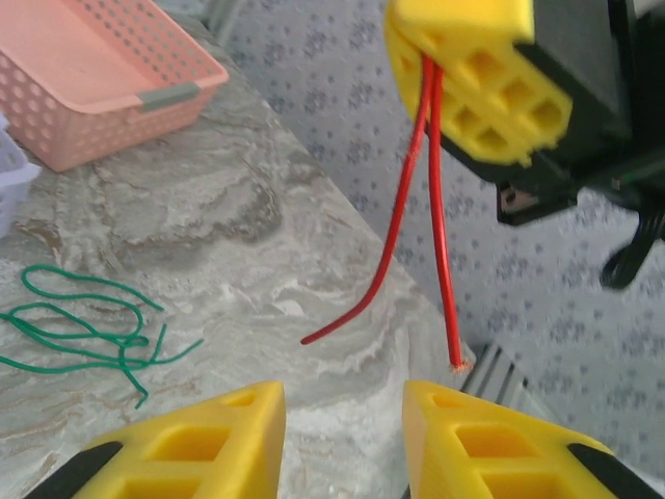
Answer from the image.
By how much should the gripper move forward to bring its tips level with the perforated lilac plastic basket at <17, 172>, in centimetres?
17.1 centimetres
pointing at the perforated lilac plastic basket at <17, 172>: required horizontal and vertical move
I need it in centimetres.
19.8 centimetres left; 0.9 centimetres up
